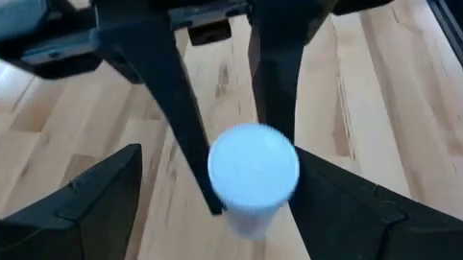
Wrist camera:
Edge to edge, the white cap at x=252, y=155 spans 26 mm.
